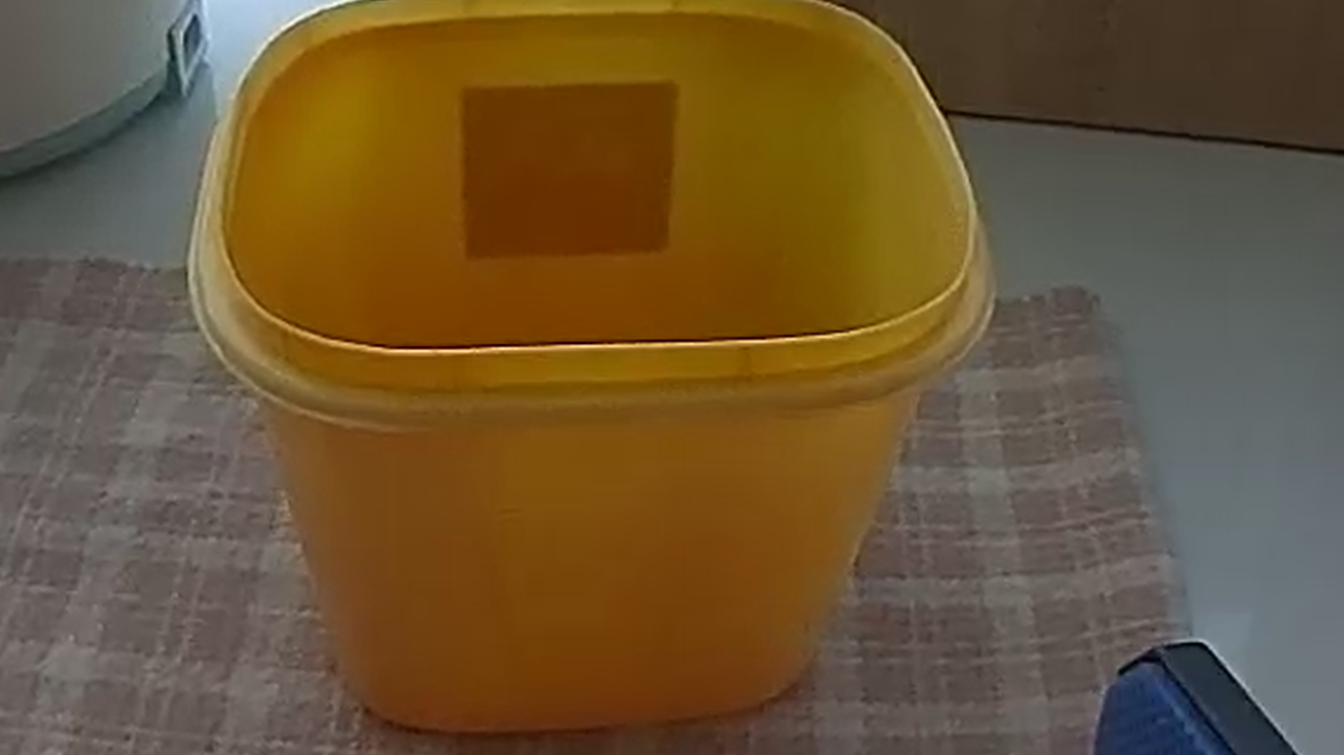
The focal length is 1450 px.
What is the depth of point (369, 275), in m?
0.344
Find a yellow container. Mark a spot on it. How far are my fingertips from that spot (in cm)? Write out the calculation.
Where the fingertips would meet: pixel (500, 610), depth ≈ 12.9 cm
Yellow container: pixel (587, 291), depth ≈ 36.2 cm
Forward = object depth − fingertip depth = 36.2 − 12.9 = 23.3 cm
Right of the fingertips ≈ 2.4 cm
Down from the fingertips ≈ -1.7 cm
Distance = √(forward² + right² + down²) = √(23.3² + 2.4² + (-1.7)²) = 23.5 cm
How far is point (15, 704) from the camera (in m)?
0.332
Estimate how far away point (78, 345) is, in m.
0.425
